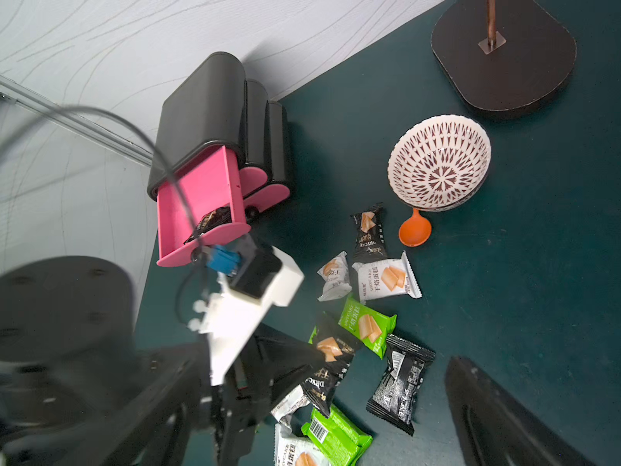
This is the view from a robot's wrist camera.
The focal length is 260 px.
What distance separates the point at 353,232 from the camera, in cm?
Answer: 40.2 centimeters
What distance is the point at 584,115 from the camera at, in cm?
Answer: 28.7 centimeters
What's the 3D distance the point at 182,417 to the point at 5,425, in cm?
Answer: 12.6 centimeters
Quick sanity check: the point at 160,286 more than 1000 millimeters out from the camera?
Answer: no
